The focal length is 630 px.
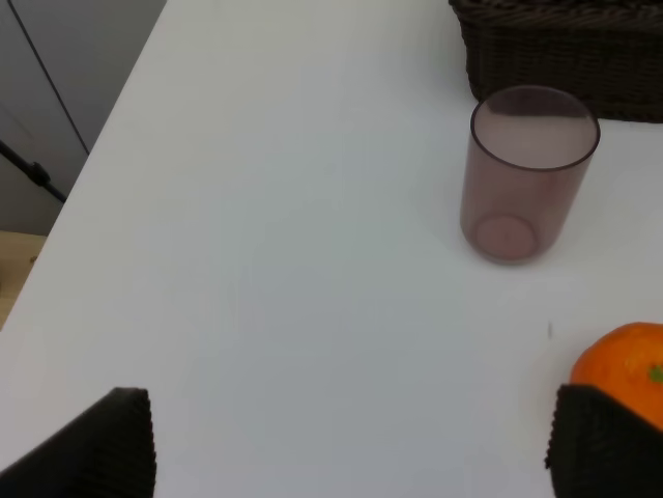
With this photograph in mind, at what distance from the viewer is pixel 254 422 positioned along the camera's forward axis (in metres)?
0.34

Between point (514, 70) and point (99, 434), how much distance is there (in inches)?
14.67

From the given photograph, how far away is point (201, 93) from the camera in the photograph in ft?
1.60

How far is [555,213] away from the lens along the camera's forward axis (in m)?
0.34

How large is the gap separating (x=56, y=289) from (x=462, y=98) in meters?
0.32

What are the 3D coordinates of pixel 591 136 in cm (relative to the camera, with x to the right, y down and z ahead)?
(13.1, -6.0, 32.8)

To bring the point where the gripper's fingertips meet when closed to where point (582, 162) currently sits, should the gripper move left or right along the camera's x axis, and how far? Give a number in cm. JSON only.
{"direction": "right", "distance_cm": 11.5}

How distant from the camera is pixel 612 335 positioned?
1.010ft

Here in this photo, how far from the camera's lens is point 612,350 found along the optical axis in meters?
0.29

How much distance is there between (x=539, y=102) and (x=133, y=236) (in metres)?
0.26

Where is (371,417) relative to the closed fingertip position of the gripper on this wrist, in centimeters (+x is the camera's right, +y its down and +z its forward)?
(1.5, 5.9, 21.8)

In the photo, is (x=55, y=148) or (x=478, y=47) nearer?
(x=478, y=47)

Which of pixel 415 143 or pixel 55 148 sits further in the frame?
pixel 55 148

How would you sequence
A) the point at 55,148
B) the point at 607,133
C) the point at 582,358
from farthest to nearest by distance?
the point at 55,148
the point at 607,133
the point at 582,358

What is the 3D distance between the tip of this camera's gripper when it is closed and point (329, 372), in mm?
237

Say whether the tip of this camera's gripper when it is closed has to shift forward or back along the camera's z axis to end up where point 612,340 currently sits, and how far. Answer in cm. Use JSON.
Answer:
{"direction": "forward", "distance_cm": 17.7}

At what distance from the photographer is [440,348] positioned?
0.36m

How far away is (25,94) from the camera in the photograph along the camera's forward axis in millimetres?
1004

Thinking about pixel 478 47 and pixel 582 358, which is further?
pixel 478 47

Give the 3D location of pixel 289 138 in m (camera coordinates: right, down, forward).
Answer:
(-0.035, -0.084, 0.463)

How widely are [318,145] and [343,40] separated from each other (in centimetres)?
12.0

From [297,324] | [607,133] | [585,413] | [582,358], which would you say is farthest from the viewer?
[607,133]

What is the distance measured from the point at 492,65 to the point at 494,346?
0.18 m

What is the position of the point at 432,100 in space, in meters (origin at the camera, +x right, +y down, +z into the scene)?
(0.073, -0.118, 0.485)

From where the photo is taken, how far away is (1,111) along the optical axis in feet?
3.36

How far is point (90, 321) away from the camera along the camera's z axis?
1.239 ft
